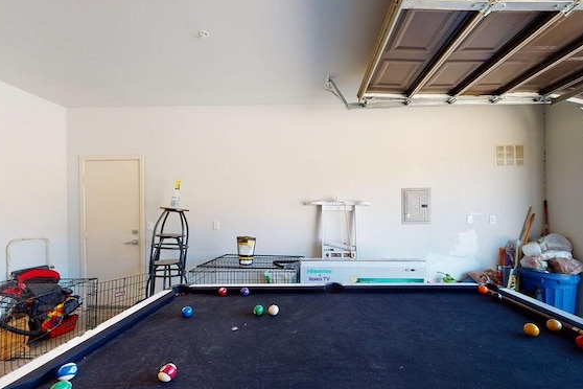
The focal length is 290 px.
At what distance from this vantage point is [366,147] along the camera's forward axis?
3600 millimetres

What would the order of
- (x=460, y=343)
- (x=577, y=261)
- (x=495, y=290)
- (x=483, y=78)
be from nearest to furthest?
(x=460, y=343), (x=495, y=290), (x=483, y=78), (x=577, y=261)

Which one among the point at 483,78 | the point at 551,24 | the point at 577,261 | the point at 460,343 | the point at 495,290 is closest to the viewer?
the point at 460,343

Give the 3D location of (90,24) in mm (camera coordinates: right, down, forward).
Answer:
(-1444, -1228, 2116)

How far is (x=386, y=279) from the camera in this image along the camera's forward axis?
10.1 ft

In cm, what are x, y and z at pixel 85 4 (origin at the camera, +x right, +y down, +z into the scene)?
(-133, -123, 190)

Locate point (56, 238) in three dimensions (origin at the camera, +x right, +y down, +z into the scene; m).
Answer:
(-2.97, 0.56, 3.85)

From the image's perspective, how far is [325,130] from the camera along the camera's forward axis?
3.65 metres

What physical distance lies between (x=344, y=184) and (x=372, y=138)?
2.25 feet

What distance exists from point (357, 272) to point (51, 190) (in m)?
3.91

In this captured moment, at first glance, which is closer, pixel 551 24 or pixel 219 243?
pixel 551 24

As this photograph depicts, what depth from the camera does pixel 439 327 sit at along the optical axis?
4.36 ft

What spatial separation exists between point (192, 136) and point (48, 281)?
226 cm

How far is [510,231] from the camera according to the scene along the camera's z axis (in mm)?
3382

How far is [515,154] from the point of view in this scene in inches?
133

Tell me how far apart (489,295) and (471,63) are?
1.65 m

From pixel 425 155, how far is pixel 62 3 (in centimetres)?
364

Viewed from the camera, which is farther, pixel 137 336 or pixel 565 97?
pixel 565 97

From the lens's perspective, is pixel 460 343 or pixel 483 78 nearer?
pixel 460 343

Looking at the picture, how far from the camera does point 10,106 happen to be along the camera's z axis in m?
3.33

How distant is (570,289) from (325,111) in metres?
3.21

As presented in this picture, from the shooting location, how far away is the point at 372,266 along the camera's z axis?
122 inches

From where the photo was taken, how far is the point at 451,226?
3479mm
